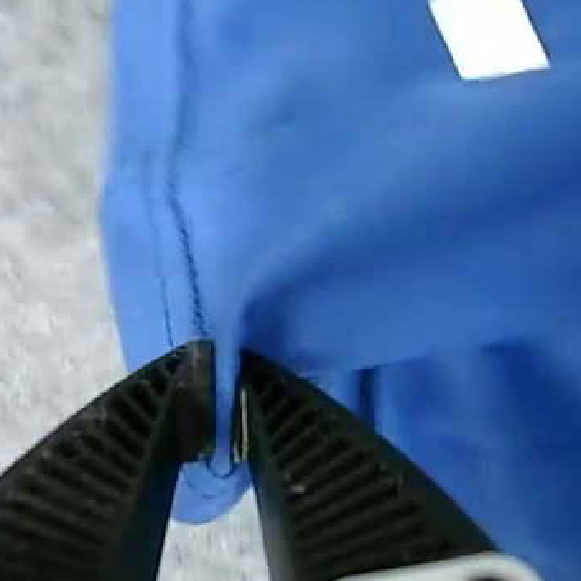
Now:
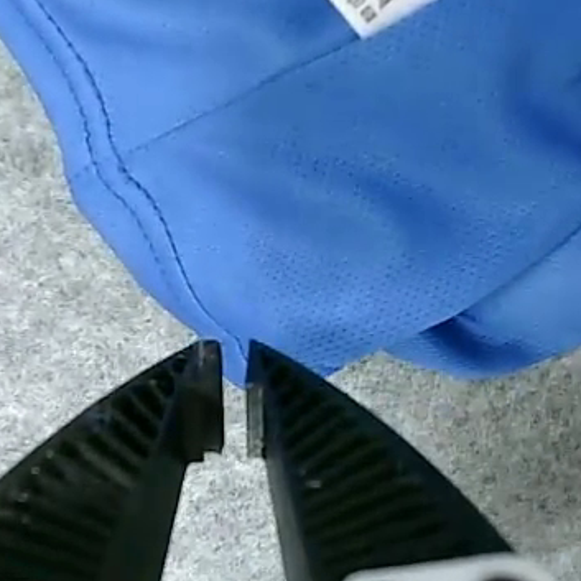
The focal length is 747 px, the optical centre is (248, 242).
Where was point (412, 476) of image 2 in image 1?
on the gripper
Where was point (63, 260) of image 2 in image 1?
hidden
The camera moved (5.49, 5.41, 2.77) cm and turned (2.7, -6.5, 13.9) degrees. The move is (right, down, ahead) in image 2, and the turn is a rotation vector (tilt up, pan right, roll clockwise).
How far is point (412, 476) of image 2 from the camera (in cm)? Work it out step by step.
In image 1: it moves with the camera, so can't triangulate
Depth ≈ 9.5 cm
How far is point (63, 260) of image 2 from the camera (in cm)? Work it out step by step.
In image 1: hidden, so can't triangulate
Depth ≈ 17.9 cm
